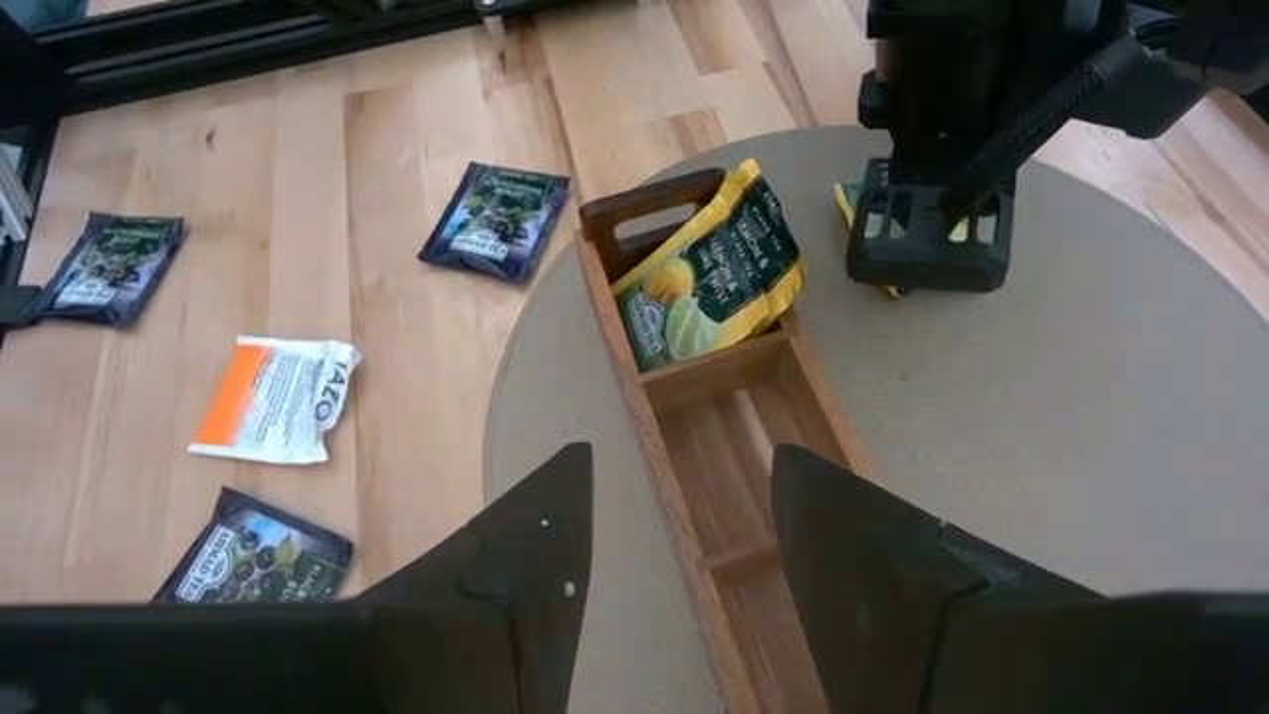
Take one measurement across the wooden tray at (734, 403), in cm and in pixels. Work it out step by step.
Real size: about 7.7 cm
Edge pixels: (653, 475), (841, 412)
Size in the image = sqrt((841 - 653)^2 + (475 - 412)^2) = 198 px
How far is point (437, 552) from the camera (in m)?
0.067
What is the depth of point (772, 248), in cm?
26.4
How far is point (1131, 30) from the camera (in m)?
0.213
